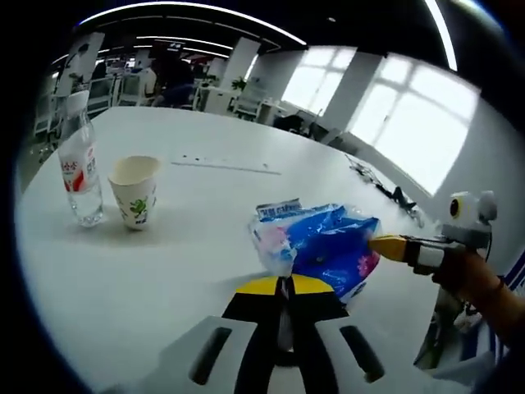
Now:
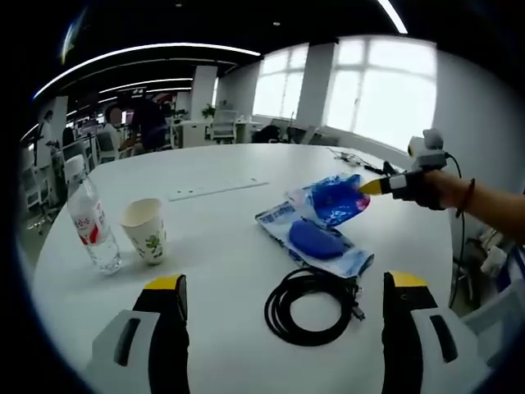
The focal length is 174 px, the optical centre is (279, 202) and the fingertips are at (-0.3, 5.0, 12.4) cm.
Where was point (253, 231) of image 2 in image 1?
[248, 223]
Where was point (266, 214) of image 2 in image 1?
[269, 207]
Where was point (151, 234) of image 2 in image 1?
[138, 198]
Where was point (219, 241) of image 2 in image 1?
[210, 223]
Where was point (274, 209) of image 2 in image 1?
[279, 204]
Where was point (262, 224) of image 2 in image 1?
[259, 220]
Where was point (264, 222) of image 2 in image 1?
[262, 218]
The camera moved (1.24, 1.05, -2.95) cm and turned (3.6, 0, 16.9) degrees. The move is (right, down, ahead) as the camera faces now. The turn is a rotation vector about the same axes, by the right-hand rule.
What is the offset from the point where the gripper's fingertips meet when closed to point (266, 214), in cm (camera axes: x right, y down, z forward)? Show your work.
In image 1: (269, 207)
Lens distortion: small
Corrected for the turn = (269, 207) rotated by (-3.6, 0, -16.9) degrees = (272, 221)
Parallax in y = 221 - 214 = 7 px, too small to triangulate
Depth: about 33.7 cm
Right of the camera = (x - centre x) * depth / focal length = (266 - 279) * 33.7 / 174 = -2.5 cm
Down from the camera = (y - centre y) * depth / focal length = (214 - 202) * 33.7 / 174 = 2.3 cm
Offset = (right, down, depth) - fingertips = (-2.5, 2.3, 33.7) - (-0.3, 5.0, 12.4) = (-2.2, -2.7, 21.3) cm
Between the fingers? no
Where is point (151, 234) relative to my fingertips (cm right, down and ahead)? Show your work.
In image 1: (138, 198)
Lens distortion: too large to triangulate
Depth: about 18.0 cm
Right of the camera: about -16.9 cm
Down from the camera: about 4.1 cm
Offset = (right, down, depth) - fingertips = (-16.9, 4.1, 18.0) - (-0.3, 5.0, 12.4) = (-16.6, -0.9, 5.6) cm
Between the fingers? no
